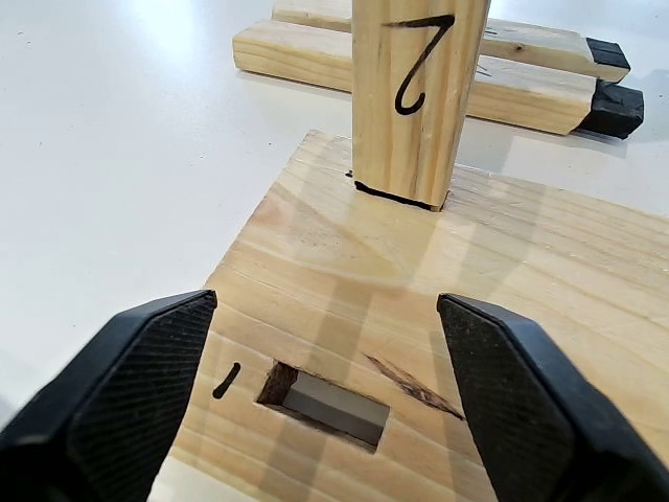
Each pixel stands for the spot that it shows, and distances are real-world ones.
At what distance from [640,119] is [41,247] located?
0.995 feet

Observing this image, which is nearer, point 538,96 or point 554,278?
point 554,278

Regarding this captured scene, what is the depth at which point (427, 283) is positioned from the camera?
12.3 centimetres

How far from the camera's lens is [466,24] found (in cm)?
9.4

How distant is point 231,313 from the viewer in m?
0.116

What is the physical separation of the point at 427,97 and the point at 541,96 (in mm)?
109

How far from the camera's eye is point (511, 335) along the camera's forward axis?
6.6 centimetres

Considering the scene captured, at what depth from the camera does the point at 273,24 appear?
0.704ft

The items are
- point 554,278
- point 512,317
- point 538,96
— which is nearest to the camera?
point 512,317

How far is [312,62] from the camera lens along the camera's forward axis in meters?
0.200

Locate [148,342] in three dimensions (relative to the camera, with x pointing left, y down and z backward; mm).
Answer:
(38, 14, -66)

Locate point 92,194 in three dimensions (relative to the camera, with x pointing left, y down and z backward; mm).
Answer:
(121, -40, -160)

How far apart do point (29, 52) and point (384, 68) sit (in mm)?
303

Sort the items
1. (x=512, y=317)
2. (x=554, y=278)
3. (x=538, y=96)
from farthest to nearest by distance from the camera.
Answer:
(x=538, y=96) → (x=554, y=278) → (x=512, y=317)

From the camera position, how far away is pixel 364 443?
0.098 meters

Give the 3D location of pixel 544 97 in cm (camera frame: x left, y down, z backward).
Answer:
(-11.5, -9.6, -17.3)

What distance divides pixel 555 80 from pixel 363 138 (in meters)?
0.136

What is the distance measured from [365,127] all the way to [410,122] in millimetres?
18

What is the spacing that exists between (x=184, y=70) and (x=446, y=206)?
0.208m

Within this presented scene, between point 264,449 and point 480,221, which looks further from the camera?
point 480,221

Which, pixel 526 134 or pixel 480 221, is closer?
pixel 480 221

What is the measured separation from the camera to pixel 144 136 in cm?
18.4

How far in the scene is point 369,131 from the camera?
0.127 m
